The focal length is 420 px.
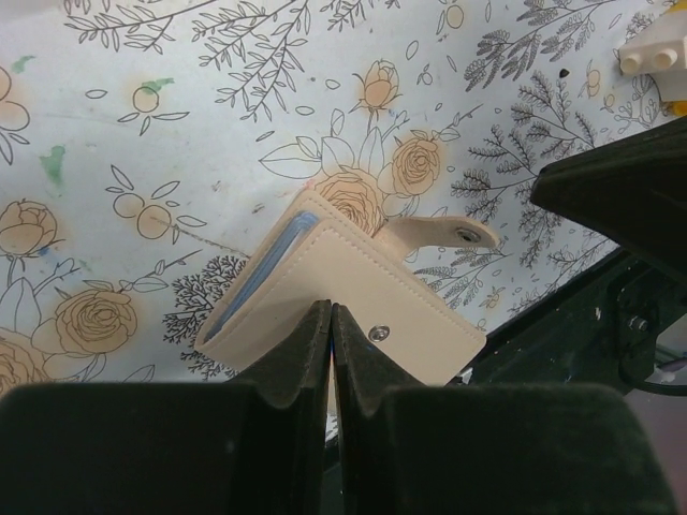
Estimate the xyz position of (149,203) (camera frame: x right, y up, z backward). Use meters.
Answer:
(-0.067, 0.021, -0.150)

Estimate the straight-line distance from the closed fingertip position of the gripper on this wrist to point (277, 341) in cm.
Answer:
2.4

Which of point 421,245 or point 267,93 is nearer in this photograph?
point 267,93

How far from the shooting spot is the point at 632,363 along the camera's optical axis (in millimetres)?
326

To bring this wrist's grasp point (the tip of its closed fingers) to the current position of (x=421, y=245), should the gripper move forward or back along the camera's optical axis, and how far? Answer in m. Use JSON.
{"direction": "forward", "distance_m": 0.047}

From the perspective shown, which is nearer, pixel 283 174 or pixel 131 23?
pixel 131 23

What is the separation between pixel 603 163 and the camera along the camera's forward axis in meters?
0.14

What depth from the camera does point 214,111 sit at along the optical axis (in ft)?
0.49

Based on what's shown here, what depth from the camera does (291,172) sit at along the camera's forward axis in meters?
0.17

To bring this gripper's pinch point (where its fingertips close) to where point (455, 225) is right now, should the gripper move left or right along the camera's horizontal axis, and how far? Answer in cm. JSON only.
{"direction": "right", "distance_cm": 4.9}

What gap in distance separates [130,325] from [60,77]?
0.287ft

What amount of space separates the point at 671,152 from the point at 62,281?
20.3 cm

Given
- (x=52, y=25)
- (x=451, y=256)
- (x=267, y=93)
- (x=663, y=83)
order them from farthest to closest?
(x=663, y=83) > (x=451, y=256) > (x=267, y=93) > (x=52, y=25)

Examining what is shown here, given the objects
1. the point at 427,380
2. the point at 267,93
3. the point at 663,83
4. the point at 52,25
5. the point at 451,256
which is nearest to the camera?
the point at 52,25

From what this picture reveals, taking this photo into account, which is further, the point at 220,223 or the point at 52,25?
the point at 220,223

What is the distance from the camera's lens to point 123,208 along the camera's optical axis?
5.80 inches

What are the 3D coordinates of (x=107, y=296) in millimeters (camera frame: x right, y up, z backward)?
(-84, -13, -153)

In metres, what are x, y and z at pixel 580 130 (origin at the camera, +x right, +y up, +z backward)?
(0.136, 0.073, -0.232)

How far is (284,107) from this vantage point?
161mm

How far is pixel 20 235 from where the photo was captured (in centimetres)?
13.7

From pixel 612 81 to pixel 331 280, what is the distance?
20.6cm

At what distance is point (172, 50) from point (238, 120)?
1.21 inches

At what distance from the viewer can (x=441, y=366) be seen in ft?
0.62

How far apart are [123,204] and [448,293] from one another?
0.16 metres

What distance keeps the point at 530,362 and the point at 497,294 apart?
0.07 metres

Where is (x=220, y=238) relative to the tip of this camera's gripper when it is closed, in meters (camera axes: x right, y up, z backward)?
(-0.043, 0.027, -0.016)

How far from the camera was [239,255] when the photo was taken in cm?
17.0
